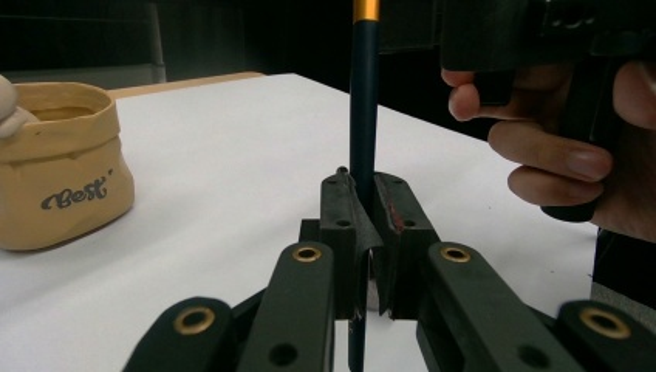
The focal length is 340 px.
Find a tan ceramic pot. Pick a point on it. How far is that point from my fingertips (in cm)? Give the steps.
Where the fingertips would meet: pixel (357, 208), depth ≈ 11.4 cm
Tan ceramic pot: pixel (59, 163), depth ≈ 18.0 cm
Ahead = object depth − fingertip depth = 18.0 − 11.4 = 6.6 cm
Right of the fingertips ≈ -15.5 cm
Down from the fingertips ≈ -2.0 cm
Total distance = √(ahead² + right² + down²) = √(6.6² + (-15.5)² + (-2.0)²) = 17.0 cm
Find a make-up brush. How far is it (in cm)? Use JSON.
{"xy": [364, 99], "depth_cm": 8.5}
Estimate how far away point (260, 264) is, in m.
0.212
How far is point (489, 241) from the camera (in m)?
0.262
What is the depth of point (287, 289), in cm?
5.7
